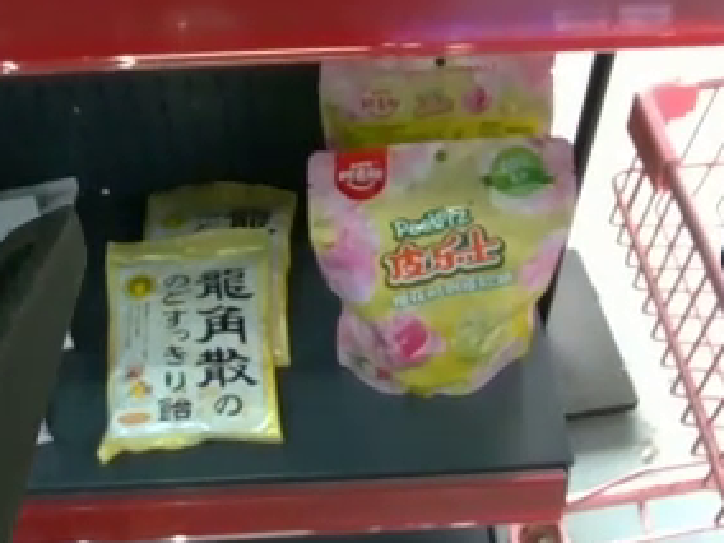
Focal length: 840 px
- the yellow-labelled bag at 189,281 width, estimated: 12 centimeters
